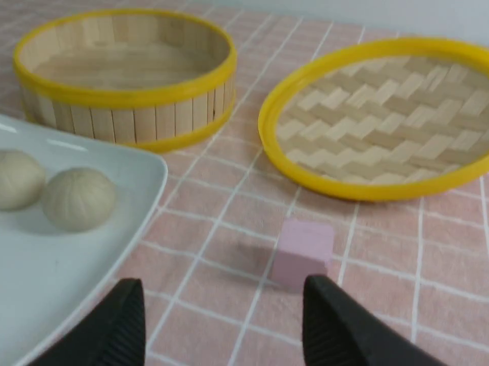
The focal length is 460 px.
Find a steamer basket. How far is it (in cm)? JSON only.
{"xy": [125, 70], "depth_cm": 51.8}
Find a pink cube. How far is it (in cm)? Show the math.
Position in the image: (303, 247)
Edge pixels: (296, 290), (310, 222)
Span in the image = sqrt((310 - 296)**2 + (290 - 222)**2) = 69 px
Actual span ~ 4.7 cm
Distance = focal length * actual span / span in the image = 460 * 4.7 / 69 = 31.3 cm
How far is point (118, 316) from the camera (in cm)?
9.3
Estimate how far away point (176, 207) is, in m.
0.373
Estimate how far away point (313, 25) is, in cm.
71.4
